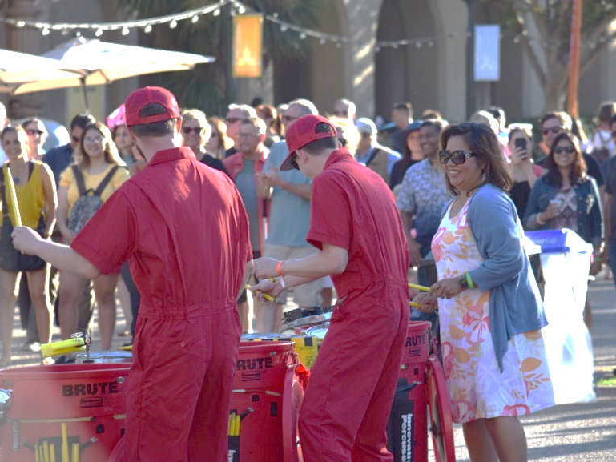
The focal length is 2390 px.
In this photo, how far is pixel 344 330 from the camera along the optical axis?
31.3 feet

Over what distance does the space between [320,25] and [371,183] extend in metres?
40.7

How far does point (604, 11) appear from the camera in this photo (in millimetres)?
52370

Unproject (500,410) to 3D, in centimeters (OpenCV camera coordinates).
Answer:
(83, 78, 1032)

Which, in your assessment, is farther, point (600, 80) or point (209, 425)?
point (600, 80)

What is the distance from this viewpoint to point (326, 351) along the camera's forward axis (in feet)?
31.5

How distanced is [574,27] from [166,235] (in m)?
34.3

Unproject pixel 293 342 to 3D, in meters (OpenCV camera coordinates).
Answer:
(-0.06, 0.48, 10.38)

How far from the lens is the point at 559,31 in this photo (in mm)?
49433

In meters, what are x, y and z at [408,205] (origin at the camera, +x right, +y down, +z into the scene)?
(0.73, -0.19, 17.39)

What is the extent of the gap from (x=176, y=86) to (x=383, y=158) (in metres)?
26.1

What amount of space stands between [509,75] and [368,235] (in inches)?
2306

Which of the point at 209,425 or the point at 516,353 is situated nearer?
the point at 209,425

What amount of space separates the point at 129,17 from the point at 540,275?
30964 millimetres

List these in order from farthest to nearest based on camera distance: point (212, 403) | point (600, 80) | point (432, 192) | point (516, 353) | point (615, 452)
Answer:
1. point (600, 80)
2. point (432, 192)
3. point (615, 452)
4. point (516, 353)
5. point (212, 403)

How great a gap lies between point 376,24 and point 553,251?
4097cm

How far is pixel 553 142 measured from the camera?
59.2 feet

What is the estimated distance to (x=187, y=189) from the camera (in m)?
8.57

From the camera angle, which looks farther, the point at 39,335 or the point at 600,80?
the point at 600,80

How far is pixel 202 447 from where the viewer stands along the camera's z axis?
871cm

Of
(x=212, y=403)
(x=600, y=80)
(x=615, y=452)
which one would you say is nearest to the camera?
(x=212, y=403)

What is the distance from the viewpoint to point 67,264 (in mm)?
8344

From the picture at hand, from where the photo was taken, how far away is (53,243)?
8509 mm
